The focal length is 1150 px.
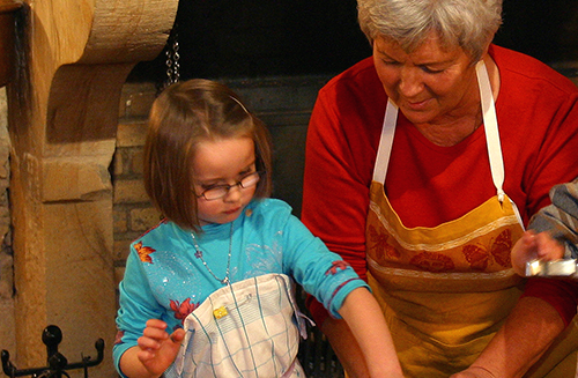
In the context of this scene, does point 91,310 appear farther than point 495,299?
Yes

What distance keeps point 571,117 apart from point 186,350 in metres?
0.84

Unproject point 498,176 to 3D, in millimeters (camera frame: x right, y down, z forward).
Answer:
(398, -24, 2164)

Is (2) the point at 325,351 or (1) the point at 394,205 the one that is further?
(2) the point at 325,351

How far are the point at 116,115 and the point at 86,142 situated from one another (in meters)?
0.10

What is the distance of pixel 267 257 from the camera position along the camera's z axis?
208 centimetres

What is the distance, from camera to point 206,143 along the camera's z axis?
191 cm

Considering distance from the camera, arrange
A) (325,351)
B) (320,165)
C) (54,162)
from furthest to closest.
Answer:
(325,351) > (54,162) > (320,165)

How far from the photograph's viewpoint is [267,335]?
2.04 meters

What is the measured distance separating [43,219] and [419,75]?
1.16m

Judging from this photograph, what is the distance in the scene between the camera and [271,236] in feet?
6.86

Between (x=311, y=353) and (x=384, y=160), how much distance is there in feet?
4.48

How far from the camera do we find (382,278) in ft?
7.58

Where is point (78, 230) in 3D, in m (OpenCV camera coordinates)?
(-0.50, 0.10, 2.79)

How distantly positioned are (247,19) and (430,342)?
4.38 ft

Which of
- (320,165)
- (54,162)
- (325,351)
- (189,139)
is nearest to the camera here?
(189,139)

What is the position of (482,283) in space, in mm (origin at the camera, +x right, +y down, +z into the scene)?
(380, 186, 2235)

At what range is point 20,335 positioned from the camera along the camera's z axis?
3047 millimetres

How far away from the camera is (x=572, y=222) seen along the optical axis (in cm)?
202

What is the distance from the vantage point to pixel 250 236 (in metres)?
2.08

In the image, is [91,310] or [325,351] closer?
[91,310]

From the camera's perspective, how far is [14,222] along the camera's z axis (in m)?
3.03

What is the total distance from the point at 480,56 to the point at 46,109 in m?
1.09
